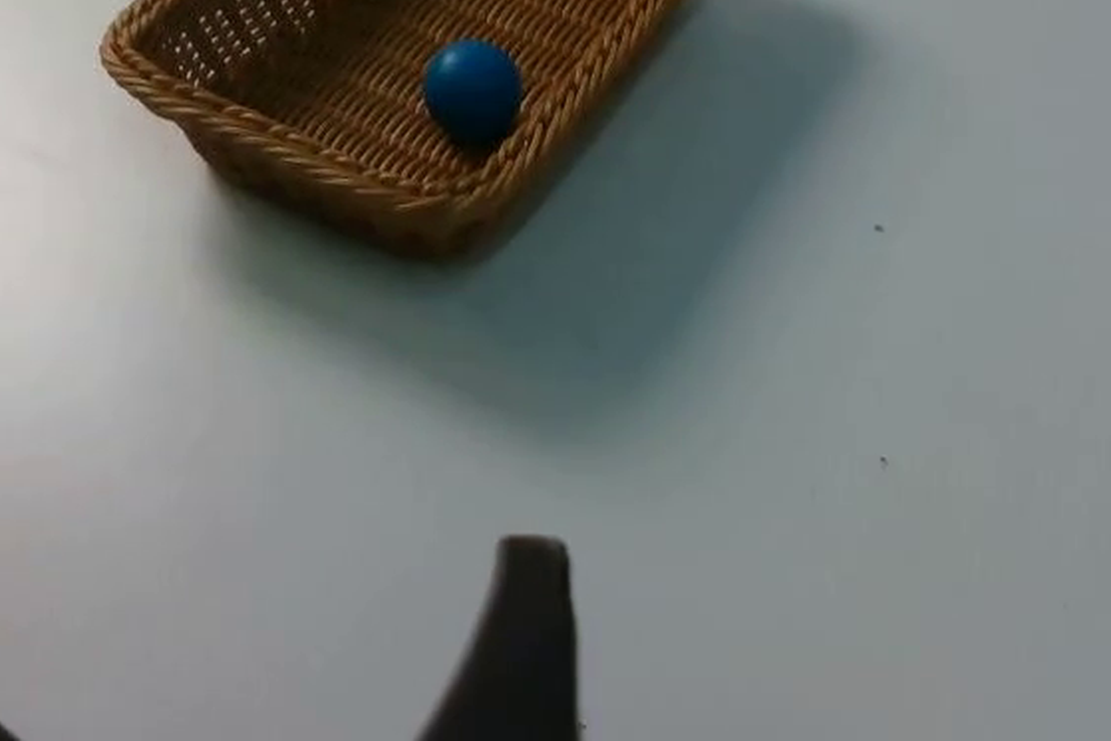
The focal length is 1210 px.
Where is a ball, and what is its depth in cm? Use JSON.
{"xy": [472, 90], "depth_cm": 53.5}
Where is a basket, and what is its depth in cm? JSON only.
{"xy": [267, 146], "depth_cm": 48.2}
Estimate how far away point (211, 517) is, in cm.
43.4
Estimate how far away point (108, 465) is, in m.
0.447
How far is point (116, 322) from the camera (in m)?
0.491
